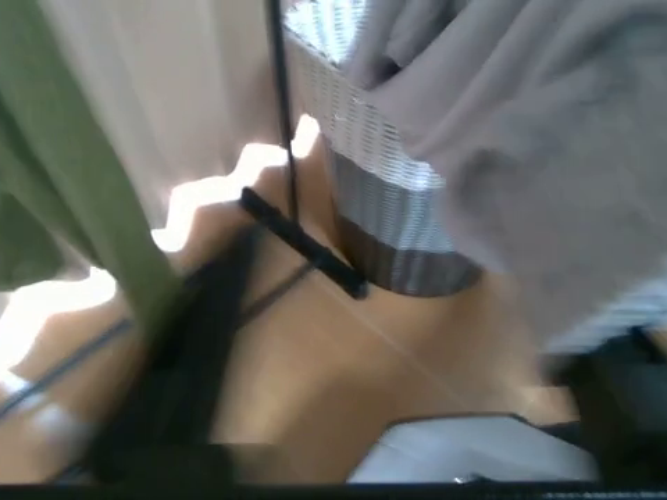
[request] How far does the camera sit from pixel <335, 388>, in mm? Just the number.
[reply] 845
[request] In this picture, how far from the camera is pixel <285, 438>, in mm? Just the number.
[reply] 791
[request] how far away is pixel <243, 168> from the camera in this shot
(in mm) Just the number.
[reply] 1050
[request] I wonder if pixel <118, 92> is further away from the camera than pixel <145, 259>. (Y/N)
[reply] Y
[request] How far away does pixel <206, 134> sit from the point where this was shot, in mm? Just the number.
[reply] 921
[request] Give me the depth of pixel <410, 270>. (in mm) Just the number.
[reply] 877
